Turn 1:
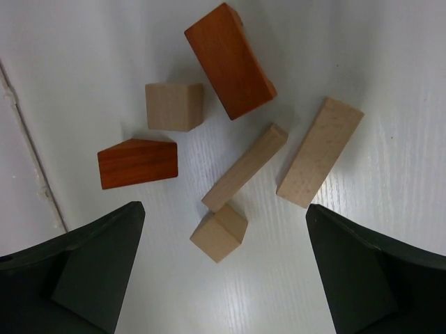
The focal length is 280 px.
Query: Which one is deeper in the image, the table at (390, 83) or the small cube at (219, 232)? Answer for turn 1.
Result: Farther: the small cube
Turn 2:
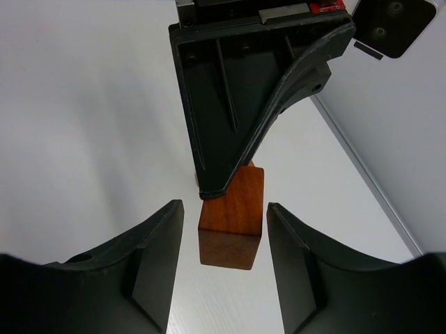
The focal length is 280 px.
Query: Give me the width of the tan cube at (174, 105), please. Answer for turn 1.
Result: Just about 4.0 cm.
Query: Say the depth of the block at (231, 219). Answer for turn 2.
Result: About 12.9 cm.
